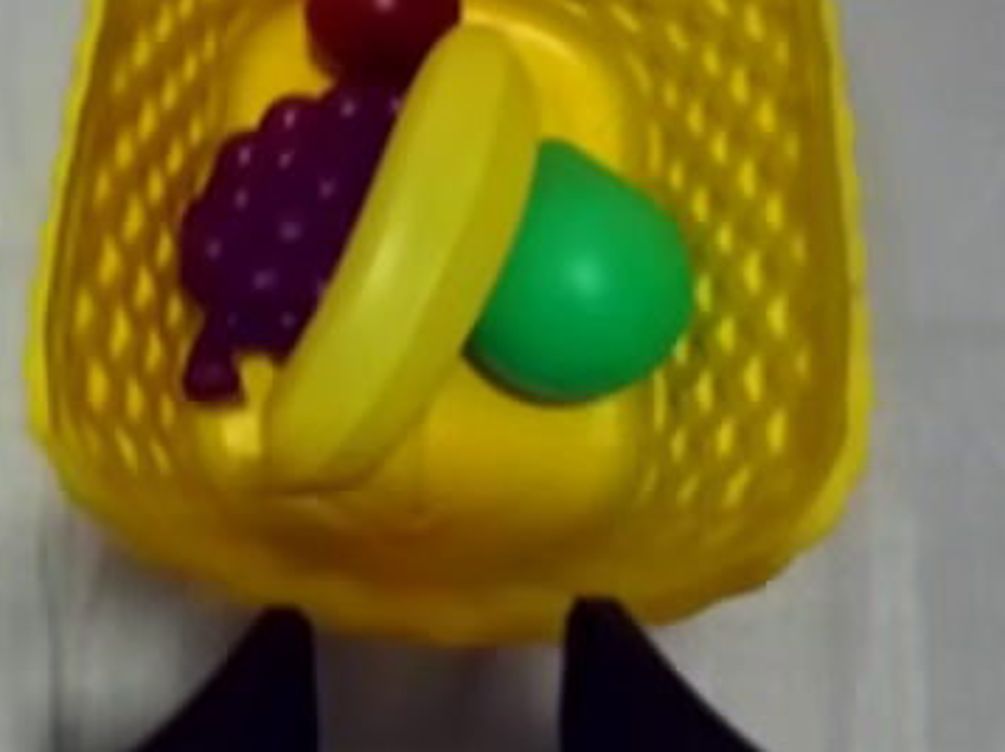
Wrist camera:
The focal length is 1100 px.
Q1. Toward which side of the image, left or right, must the grapes at x=259, y=214 move to be horizontally centred?
A1. Right.

Q2. Quick check: is the banana at x=402, y=242 less than 8 centimetres wide?
A2. Yes.

Q3. If you use the banana at x=402, y=242 as a reference, is the yellow basket at x=790, y=200 on the left or the right in the photo?
A3. Right.

